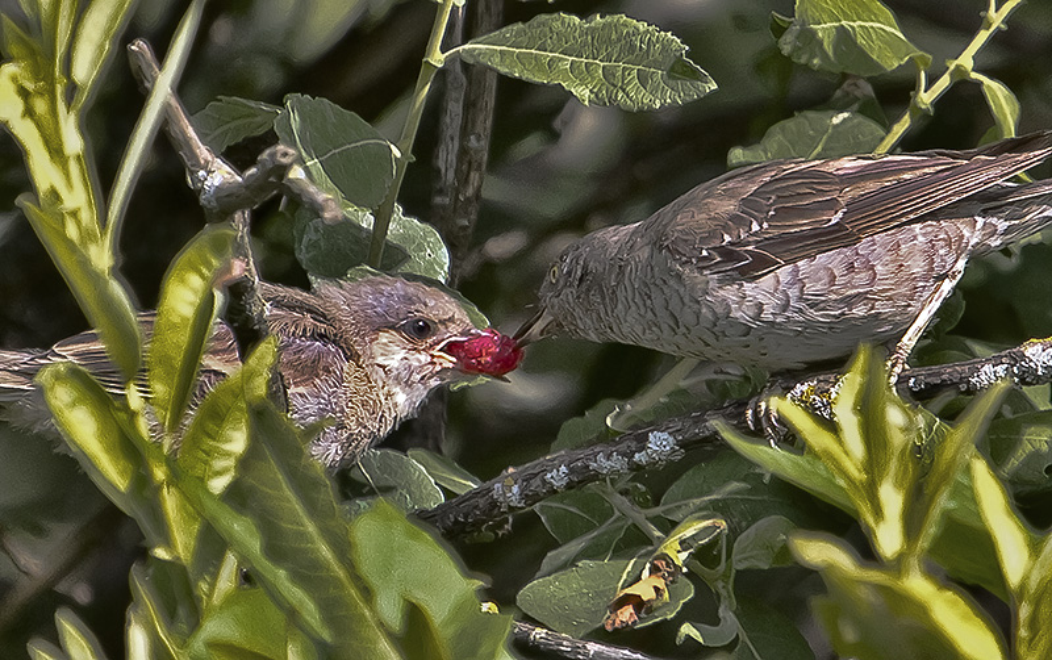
[request] Estimate the physical length of the green leaf seen at column 595, row 61 from the picture. [mm] Leave out the unit.
[reply] 53
[request] wondering how long the red berry seen at column 485, row 353 is
[mm] Leave out the unit.
[reply] 19
[request] How wide is the red berry seen at column 485, row 353 where the fingers would close on it? [mm] Leave out the unit.
[reply] 11
[request] Could you check which is nearer to the camera, the red berry seen at column 485, row 353 or the green leaf seen at column 595, row 61?
[reply] green leaf
